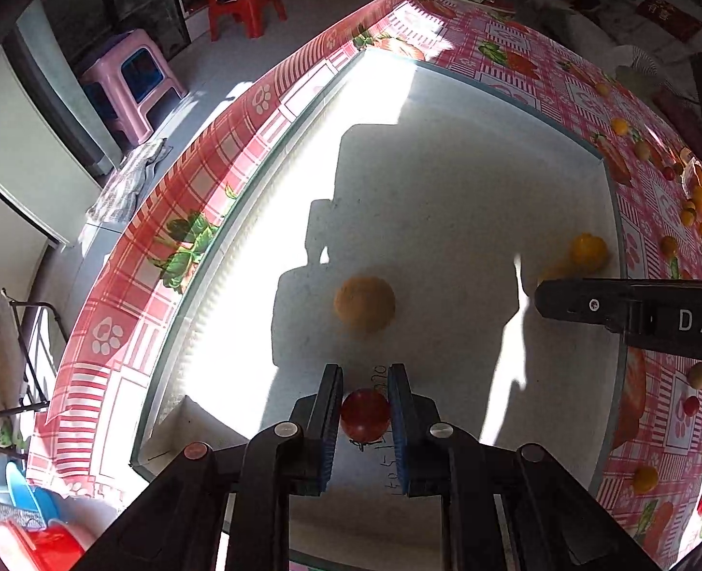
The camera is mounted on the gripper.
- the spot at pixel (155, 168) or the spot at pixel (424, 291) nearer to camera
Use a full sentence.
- Of the spot at pixel (155, 168) and the spot at pixel (424, 291), the camera is closer to the spot at pixel (424, 291).
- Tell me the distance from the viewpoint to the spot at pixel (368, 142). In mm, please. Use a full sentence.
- The range from the camera to the spot at pixel (368, 142) is 178 millimeters.
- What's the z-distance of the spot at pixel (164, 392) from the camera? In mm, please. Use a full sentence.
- The spot at pixel (164, 392) lies at roughly 101 millimeters from the camera.
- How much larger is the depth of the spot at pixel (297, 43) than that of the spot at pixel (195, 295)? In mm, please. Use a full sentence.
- The additional distance from the camera to the spot at pixel (297, 43), beyond the spot at pixel (195, 295), is 1099 millimeters.
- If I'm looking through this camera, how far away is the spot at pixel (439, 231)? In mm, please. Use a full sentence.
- The spot at pixel (439, 231) lies at roughly 156 millimeters from the camera.
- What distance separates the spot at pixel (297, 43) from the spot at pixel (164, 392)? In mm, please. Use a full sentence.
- A straight line from the spot at pixel (297, 43) to the spot at pixel (164, 392) would be 1767 millimeters long.
